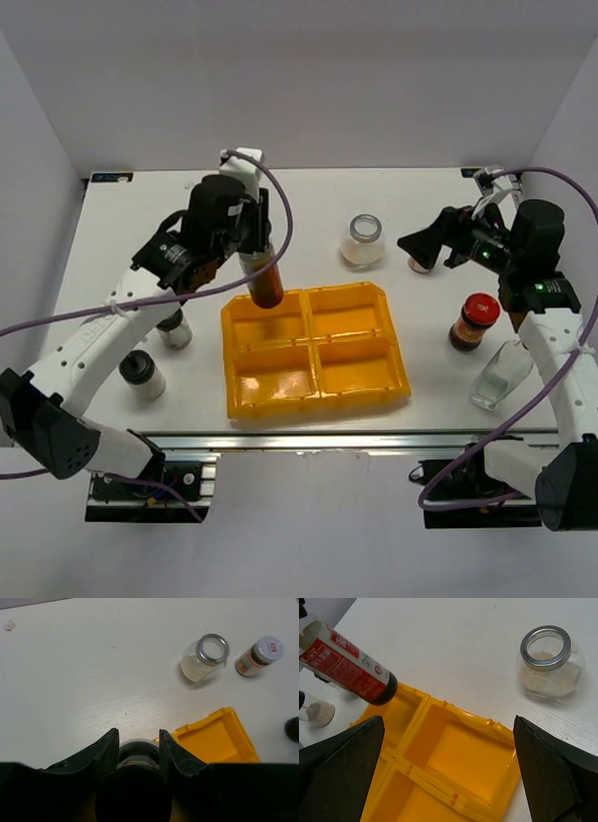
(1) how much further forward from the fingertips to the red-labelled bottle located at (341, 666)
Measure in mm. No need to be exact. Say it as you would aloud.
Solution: one hundred fifty-five millimetres
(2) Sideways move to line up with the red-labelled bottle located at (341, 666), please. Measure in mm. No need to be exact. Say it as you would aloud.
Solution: one hundred fifty-five millimetres to the left
